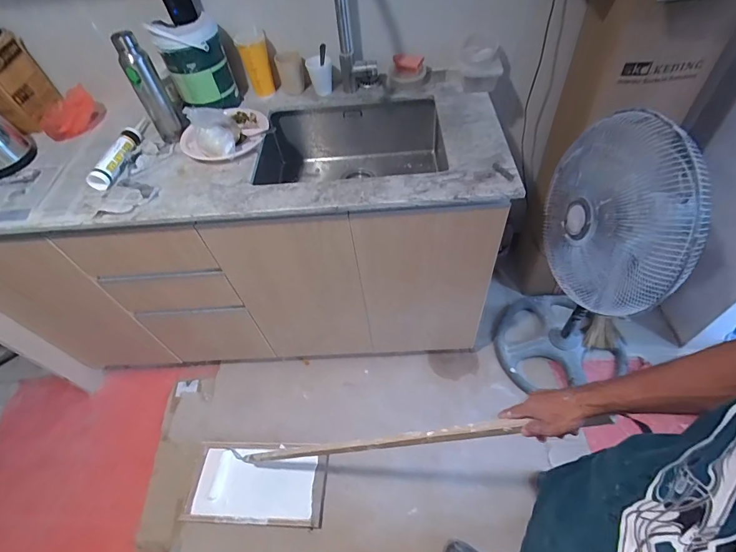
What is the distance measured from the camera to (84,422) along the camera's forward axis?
1534 millimetres

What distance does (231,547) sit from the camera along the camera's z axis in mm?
1221

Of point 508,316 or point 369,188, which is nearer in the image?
point 369,188

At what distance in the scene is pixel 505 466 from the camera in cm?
128.8

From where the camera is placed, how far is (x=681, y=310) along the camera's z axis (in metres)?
1.473

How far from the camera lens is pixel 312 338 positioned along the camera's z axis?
147.2 cm

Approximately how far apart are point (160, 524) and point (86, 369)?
664mm

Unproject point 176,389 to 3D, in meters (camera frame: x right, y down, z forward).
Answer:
(-0.792, 0.470, 1.610)

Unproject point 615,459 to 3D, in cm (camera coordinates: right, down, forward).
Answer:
(26.2, 19.4, 40.9)

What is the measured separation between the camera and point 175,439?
1.472 meters

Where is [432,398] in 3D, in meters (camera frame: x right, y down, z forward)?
(0.252, 0.473, 1.503)

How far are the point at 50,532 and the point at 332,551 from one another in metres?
0.949

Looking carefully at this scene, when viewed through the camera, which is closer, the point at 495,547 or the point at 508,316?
the point at 495,547

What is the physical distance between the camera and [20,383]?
1.667 meters

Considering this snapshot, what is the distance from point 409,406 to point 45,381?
156.2 cm

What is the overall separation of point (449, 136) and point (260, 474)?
1223 millimetres

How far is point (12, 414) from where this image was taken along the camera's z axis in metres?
1.587

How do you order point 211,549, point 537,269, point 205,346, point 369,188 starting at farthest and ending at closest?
point 537,269 > point 205,346 > point 211,549 > point 369,188

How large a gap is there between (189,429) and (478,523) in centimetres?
109.0

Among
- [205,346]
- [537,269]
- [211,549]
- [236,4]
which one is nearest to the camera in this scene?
[236,4]

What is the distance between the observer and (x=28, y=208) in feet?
3.206

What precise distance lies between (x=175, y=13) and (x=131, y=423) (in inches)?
57.92

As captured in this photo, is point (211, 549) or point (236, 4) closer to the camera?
point (236, 4)
